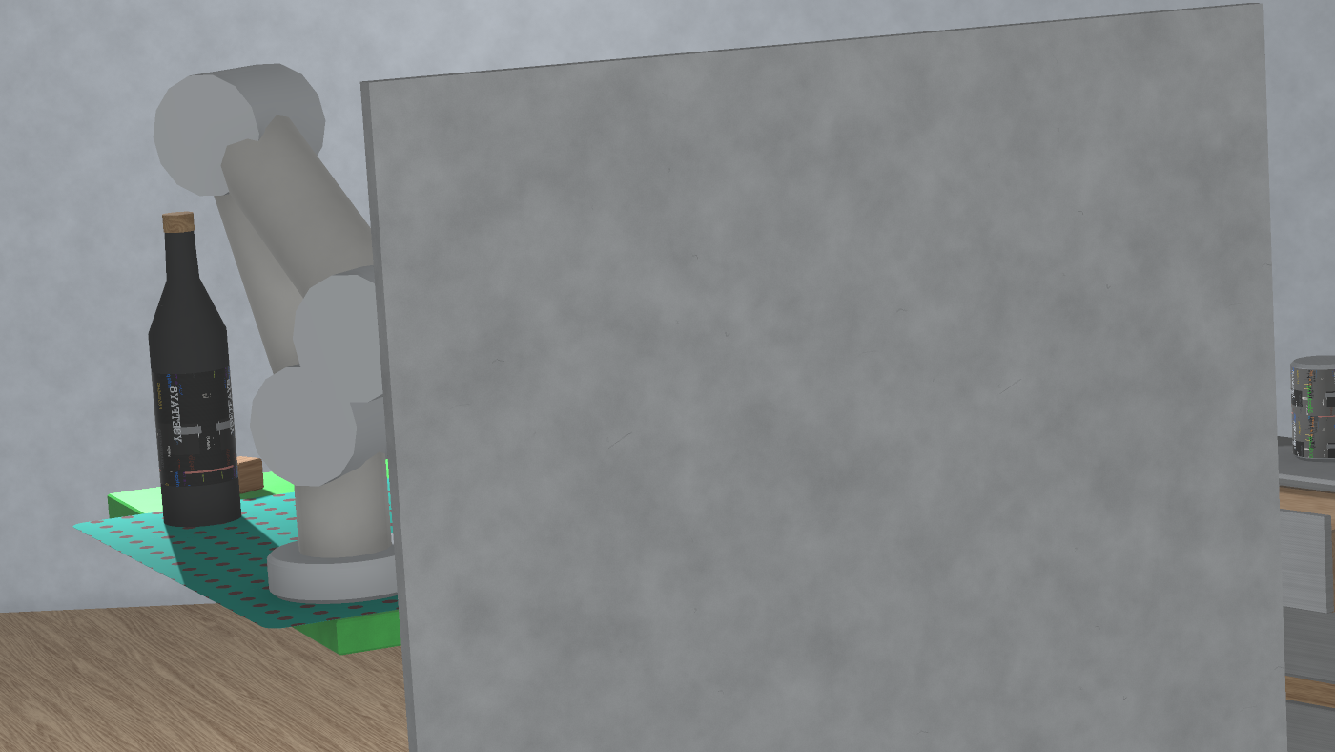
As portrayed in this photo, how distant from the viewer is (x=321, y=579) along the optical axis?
9.679 feet

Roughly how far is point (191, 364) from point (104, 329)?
2785 mm

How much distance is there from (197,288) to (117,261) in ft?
9.015

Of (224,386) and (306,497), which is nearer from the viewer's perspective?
(306,497)

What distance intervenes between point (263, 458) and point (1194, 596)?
81.5 centimetres

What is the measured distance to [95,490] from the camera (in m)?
6.090

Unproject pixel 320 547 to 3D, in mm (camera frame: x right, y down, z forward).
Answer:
(-300, 148, 2978)

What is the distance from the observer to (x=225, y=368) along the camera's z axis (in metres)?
3.336

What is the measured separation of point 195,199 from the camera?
236.04 inches

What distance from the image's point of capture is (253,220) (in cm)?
290.1

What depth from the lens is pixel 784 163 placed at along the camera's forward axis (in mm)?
2776

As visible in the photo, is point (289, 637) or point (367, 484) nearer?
point (367, 484)

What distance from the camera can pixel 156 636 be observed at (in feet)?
19.285

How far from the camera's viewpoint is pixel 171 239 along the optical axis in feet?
10.879

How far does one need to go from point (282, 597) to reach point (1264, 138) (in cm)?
93.5

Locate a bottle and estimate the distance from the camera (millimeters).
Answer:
[192, 391], 3314 millimeters

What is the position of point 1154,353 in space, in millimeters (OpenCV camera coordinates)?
(416, -19, 2943)
